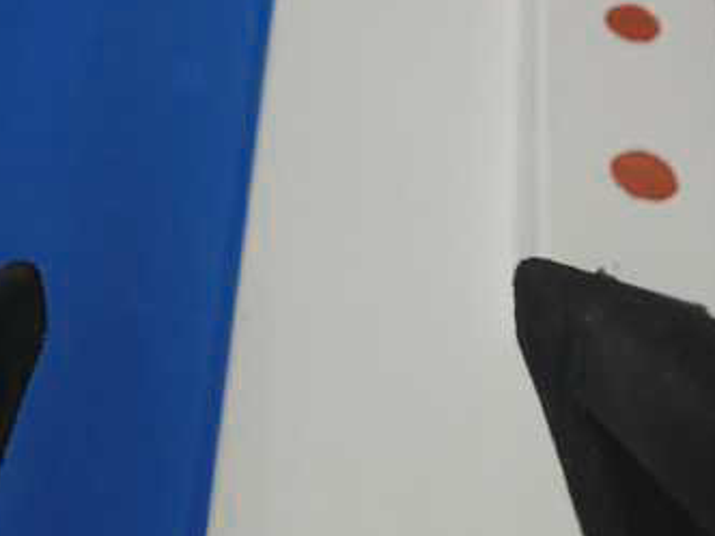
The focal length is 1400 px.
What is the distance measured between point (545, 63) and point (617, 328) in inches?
12.11

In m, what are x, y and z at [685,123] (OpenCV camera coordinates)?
(0.095, -0.042, 0.410)

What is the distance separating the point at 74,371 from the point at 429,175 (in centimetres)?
12.1

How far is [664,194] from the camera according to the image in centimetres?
39.5

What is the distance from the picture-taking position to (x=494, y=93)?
43.6 centimetres

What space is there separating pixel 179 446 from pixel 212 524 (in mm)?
23

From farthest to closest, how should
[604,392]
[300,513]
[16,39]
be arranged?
[16,39]
[300,513]
[604,392]

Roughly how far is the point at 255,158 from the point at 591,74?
4.05 inches

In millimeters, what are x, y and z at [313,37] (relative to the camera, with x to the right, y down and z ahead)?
(-14, -73, 444)

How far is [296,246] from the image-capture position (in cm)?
39.8

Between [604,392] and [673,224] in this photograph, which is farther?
[673,224]

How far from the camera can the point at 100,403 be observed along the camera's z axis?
36.4 cm

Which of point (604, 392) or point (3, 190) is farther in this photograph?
point (3, 190)

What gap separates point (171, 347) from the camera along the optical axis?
0.38m

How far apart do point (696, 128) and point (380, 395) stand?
12.4cm

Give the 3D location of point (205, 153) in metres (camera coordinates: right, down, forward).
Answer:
(-0.045, -0.034, 0.414)

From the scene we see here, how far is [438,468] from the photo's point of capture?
0.36m

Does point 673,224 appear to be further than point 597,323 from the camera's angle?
Yes

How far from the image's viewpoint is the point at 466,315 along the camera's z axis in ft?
1.27

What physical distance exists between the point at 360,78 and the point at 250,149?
0.04 m

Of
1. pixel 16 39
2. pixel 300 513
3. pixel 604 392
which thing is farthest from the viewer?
pixel 16 39

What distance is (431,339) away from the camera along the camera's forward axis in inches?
15.11

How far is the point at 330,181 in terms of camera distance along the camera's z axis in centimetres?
41.2
